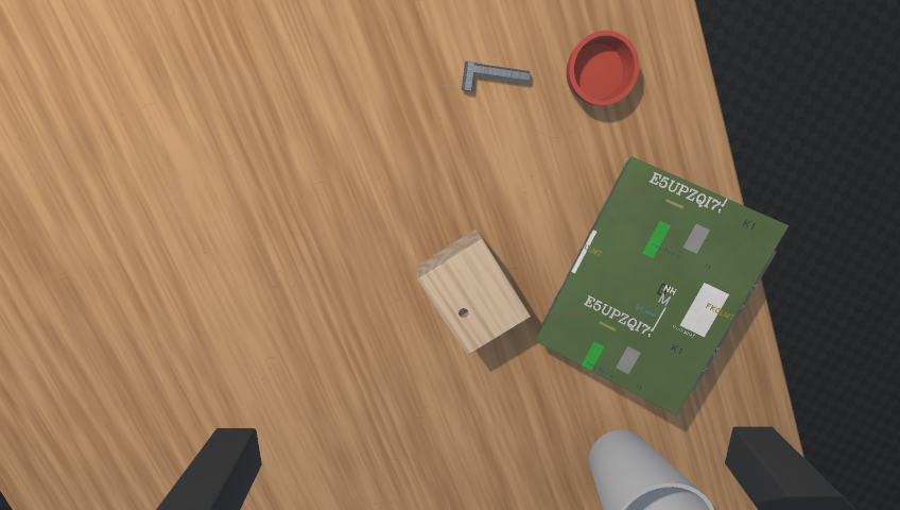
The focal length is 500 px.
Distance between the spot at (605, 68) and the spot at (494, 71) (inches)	3.3
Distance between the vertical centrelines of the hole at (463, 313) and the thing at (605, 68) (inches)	7.9
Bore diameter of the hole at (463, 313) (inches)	0.3
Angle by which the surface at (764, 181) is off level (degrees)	0
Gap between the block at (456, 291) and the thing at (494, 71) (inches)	4.1
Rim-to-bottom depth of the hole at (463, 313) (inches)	0.3
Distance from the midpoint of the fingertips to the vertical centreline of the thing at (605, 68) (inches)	6.6
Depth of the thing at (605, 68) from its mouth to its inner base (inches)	0.6
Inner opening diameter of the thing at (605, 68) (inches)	1.7
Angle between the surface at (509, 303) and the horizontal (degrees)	0
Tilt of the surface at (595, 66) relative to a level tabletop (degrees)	0
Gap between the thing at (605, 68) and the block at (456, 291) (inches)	4.8
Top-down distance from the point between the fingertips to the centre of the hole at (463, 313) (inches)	2.0
